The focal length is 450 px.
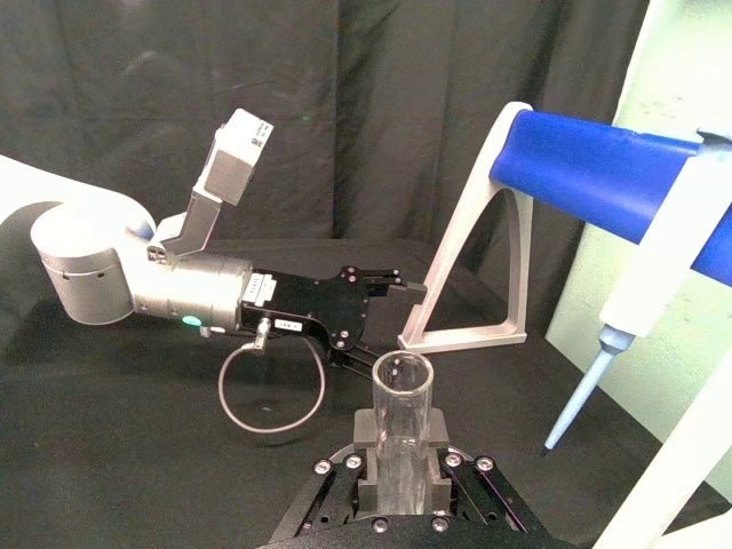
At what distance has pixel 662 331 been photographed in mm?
731

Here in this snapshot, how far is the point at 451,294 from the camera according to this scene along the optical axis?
662 mm

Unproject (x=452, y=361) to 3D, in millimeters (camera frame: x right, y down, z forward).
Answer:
(99, 98, 511)

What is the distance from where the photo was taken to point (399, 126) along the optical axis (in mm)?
758

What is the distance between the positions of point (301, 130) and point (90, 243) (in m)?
0.47

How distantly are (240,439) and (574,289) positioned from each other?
2.462 feet

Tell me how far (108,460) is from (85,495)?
3.1 centimetres

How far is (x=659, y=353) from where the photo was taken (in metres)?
0.74

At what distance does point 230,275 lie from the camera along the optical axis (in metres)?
0.34

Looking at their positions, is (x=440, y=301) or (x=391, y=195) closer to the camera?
(x=440, y=301)

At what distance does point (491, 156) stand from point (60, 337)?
1.576 ft

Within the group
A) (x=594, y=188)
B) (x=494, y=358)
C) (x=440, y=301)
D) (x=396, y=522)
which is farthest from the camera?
(x=440, y=301)

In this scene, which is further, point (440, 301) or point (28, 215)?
point (440, 301)

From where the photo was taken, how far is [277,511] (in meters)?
0.32

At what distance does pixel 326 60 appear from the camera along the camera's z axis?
2.229ft

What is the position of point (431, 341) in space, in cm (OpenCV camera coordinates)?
(7.7, 7.6, 52.2)

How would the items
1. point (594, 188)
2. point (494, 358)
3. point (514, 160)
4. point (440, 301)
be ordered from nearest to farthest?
point (594, 188), point (514, 160), point (494, 358), point (440, 301)

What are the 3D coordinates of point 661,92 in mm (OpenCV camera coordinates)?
(475, -294, 714)

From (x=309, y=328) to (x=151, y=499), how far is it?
0.536 ft

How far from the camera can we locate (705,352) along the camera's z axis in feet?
2.19

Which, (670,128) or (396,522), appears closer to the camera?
(396,522)

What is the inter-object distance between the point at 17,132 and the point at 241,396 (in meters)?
0.56

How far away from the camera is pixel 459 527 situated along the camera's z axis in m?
0.10
